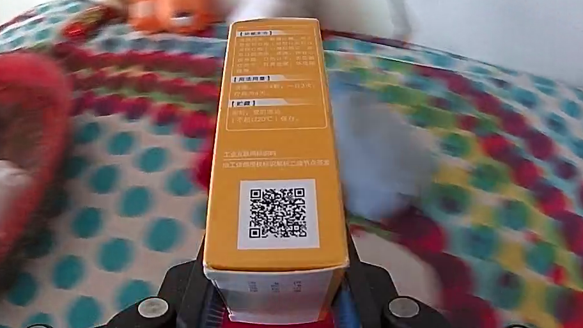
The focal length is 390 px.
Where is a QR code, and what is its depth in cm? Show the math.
Location: (276, 211)
Opposite edges: (239, 215), (316, 213)
Apparent size = sqrt((316 - 239)^2 + (215 - 213)^2) = 77 px
True size: about 1.8 cm
Depth = focal length * true size / apparent size = 390 * 1.8 / 77 = 9.1 cm
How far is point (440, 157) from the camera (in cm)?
25.5
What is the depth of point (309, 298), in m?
0.096
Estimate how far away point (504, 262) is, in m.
0.194
